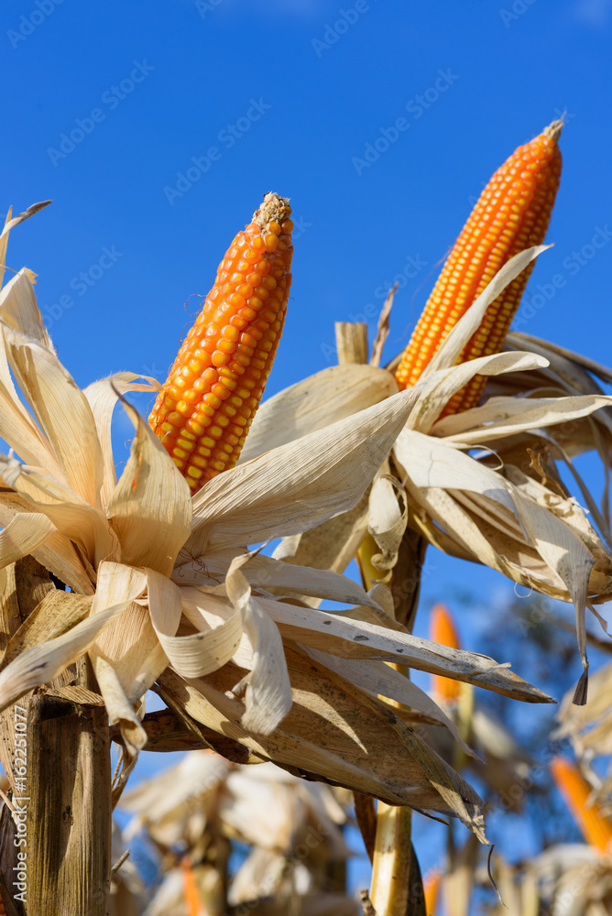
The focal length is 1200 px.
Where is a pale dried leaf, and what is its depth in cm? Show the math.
Position in the image: (149, 502)
Opposite edges: (120, 396), (157, 572)
Span in pixels = √((157 − 120)² + (572 − 396)²) = 180 px
Actual span ≈ 7.5 cm
Depth = focal length × actual span / span in pixels = 1200 × 7.5 / 180 = 50.0 cm
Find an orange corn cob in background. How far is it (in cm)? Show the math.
Position in the image: (228, 351)
Opposite edges: (187, 480), (283, 197)
Span in pixels = √((283 − 187)² + (480 − 197)²) = 299 px
Actual span ≈ 14.7 cm
Depth = focal length × actual span / span in pixels = 1200 × 14.7 / 299 = 59.0 cm
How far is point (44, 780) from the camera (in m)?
0.479
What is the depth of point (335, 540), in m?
0.771
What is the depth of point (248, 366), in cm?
59.0
